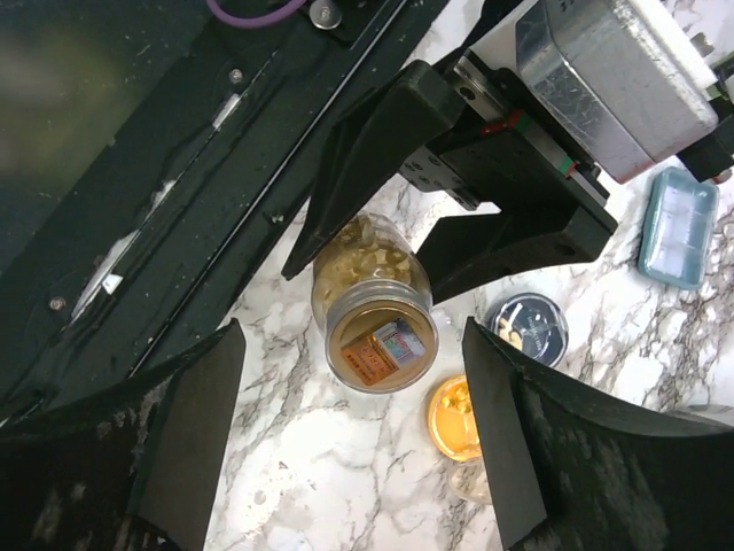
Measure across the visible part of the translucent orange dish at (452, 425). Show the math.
Actual size ~ 6.8 cm
Edge pixels: (442, 382), (459, 461)
Size in pixels = sqrt((459 - 442)**2 + (461 - 382)**2) = 81 px
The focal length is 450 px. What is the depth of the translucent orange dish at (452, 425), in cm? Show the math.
Depth = focal length * actual size / size in pixels = 450 * 6.8 / 81 = 37.8 cm
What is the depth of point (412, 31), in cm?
43.3
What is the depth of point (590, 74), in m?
0.094
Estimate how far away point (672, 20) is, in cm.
8.9
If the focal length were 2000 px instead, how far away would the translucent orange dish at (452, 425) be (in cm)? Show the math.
Depth = focal length * actual size / size in pixels = 2000 * 6.8 / 81 = 167.9 cm
